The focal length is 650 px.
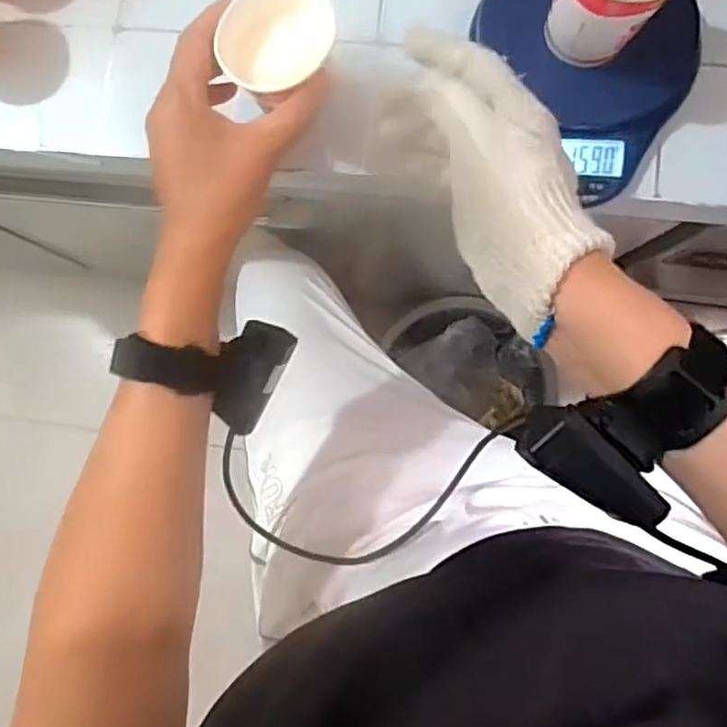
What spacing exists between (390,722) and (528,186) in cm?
22.1

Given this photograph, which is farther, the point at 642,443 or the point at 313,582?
the point at 313,582

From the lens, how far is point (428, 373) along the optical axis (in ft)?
3.117

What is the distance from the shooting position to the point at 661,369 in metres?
0.303

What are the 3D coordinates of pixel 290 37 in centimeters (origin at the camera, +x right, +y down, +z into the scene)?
(-4.4, -19.2, 36.1)

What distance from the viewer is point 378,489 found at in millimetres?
544

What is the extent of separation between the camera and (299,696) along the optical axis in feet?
0.803

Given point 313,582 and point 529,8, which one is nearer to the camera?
point 529,8

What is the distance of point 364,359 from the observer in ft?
2.079

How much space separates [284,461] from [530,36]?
0.392 m

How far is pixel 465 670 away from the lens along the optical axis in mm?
249

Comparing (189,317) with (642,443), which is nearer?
(642,443)

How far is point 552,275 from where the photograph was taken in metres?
0.300

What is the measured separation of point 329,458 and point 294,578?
0.321 ft

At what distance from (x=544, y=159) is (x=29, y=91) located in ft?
1.526

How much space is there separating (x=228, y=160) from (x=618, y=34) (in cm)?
23.6

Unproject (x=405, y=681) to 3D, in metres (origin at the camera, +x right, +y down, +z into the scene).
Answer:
(0.013, 0.110, 0.244)

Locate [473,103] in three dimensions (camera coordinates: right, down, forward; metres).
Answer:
(0.052, -0.127, 0.309)

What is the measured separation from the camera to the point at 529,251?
30.0 cm

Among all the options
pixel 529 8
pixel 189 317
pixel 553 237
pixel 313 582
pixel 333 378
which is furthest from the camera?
pixel 333 378

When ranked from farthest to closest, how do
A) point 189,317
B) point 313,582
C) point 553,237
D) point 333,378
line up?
point 333,378 > point 313,582 > point 189,317 > point 553,237

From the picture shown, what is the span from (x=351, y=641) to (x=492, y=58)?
289mm

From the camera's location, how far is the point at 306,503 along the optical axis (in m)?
0.544
